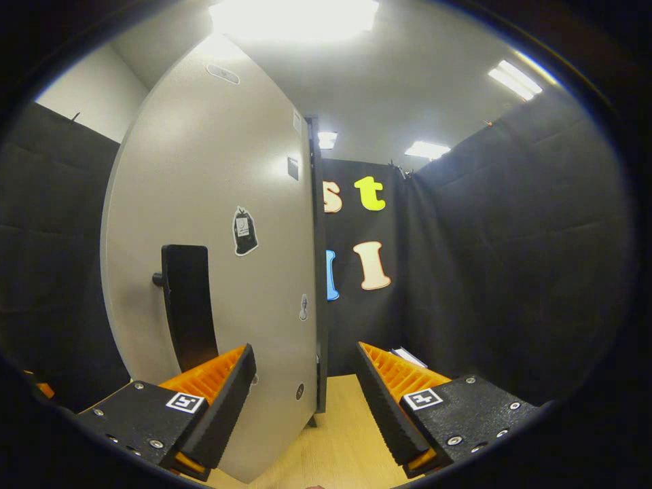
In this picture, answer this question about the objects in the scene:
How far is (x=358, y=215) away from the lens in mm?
1315

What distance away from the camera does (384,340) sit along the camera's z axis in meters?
1.059

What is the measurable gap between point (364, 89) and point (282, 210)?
258.3 centimetres

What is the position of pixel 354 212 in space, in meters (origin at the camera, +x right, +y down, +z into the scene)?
(0.175, -0.219, 1.318)

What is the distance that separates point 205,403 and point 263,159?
0.293m

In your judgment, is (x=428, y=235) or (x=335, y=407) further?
(x=428, y=235)

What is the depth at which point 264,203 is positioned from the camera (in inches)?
10.26

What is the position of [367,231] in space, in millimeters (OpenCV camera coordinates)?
(251, -85, 1283)

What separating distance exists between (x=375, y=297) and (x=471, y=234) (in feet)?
2.054

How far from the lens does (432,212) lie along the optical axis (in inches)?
45.51

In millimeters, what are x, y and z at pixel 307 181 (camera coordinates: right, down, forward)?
(-35, -142, 416)

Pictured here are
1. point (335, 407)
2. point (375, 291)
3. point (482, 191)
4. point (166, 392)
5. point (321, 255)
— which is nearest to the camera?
point (166, 392)

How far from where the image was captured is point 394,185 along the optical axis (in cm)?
145.6

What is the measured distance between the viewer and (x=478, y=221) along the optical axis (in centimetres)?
80.4

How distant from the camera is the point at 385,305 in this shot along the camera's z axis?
1.129 m

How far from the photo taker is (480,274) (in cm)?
77.5

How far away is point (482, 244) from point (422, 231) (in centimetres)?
45.5

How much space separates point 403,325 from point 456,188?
2.906ft

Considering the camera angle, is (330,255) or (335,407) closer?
(335,407)

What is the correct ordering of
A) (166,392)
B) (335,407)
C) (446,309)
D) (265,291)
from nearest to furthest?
1. (166,392)
2. (265,291)
3. (335,407)
4. (446,309)

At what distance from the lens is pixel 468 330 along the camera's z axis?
76.2cm

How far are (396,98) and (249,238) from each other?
2.794 m

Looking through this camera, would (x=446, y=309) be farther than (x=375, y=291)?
No
